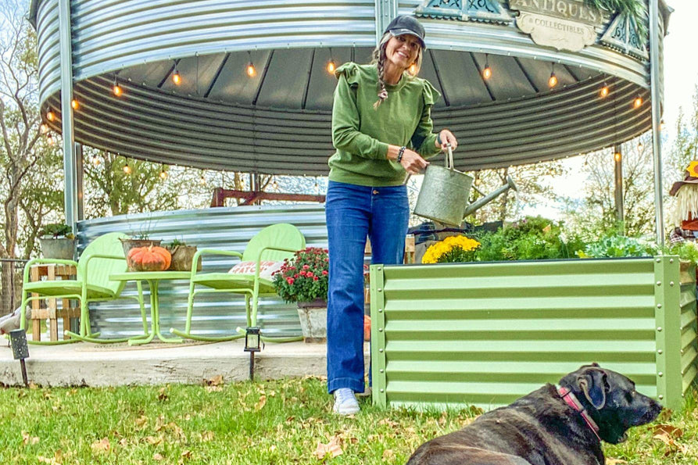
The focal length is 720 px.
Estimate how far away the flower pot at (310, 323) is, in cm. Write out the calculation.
Edge pixels: (312, 301), (312, 342)
True span ~ 33.2 cm
Apparent span = 342 - 301 = 41 px
Distance = focal length * true span / apparent span = 720 * 33.2 / 41 = 583.0 cm
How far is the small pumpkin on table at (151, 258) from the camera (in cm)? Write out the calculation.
Edge pixels: (126, 258), (171, 258)
True span ~ 36.6 cm
Apparent span = 171 - 126 = 45 px
Distance = focal length * true span / apparent span = 720 * 36.6 / 45 = 585.6 cm
